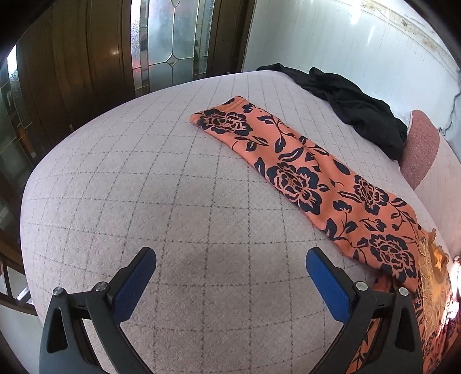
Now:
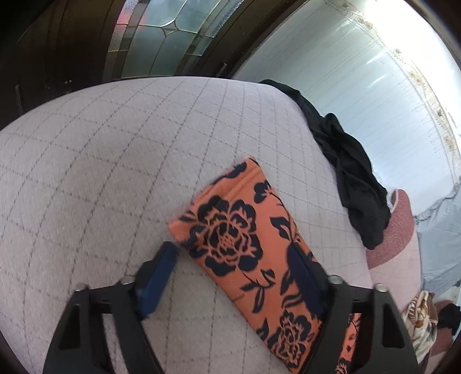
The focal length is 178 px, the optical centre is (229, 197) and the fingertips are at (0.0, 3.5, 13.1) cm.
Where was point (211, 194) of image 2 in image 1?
[212, 108]
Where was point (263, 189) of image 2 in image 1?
[249, 107]
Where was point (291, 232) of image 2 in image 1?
[276, 122]
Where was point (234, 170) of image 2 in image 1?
[227, 102]
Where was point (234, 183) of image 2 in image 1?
[228, 106]
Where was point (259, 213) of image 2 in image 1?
[248, 116]
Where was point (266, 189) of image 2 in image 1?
[252, 106]
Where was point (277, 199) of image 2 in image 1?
[261, 109]
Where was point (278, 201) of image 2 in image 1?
[262, 110]
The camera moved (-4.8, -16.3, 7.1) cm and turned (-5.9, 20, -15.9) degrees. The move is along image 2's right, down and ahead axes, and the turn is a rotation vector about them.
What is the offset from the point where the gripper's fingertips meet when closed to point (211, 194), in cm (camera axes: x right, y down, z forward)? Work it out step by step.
Same point in image 1: (212, 108)
Lens distortion: too large to triangulate
Estimated depth ~ 13.9 cm
Right of the camera = (x - centre x) * depth / focal length = (211 - 229) * 13.9 / 178 = -1.4 cm
Down from the camera = (y - centre y) * depth / focal length = (194 - 197) * 13.9 / 178 = -0.2 cm
Offset = (right, down, depth) - fingertips = (-1.4, -0.2, 13.9) - (0.0, 3.5, 13.1) = (-1.4, -3.7, 0.8) cm
Would the fingertips close on that exact spot? no
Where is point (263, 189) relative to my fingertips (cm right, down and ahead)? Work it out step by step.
Same point in image 1: (249, 107)
Lens distortion: too large to triangulate
Estimated depth ~ 17.9 cm
Right of the camera = (x - centre x) * depth / focal length = (263 - 229) * 17.9 / 178 = 3.4 cm
Down from the camera = (y - centre y) * depth / focal length = (189 - 197) * 17.9 / 178 = -0.8 cm
Offset = (right, down, depth) - fingertips = (3.4, -0.8, 17.9) - (0.0, 3.5, 13.1) = (3.4, -4.3, 4.8) cm
Would the fingertips close on that exact spot? no
